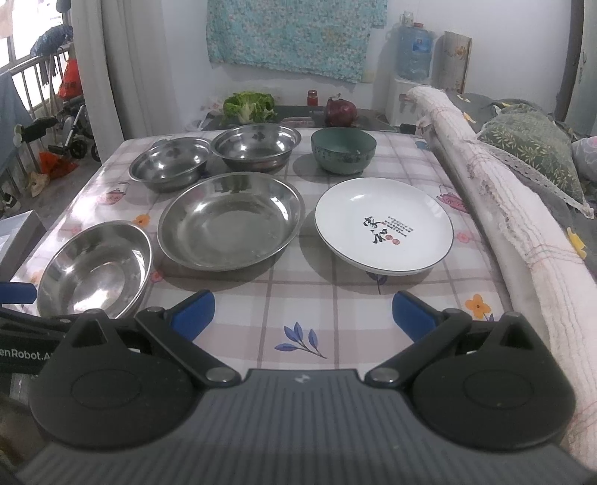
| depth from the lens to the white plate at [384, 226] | 37.8 cm |
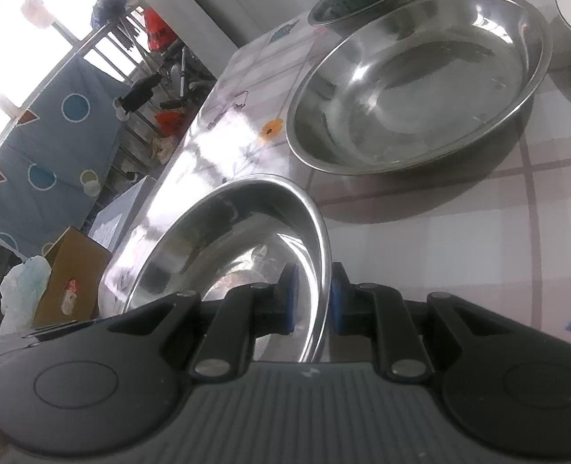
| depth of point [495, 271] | 12.7 cm |
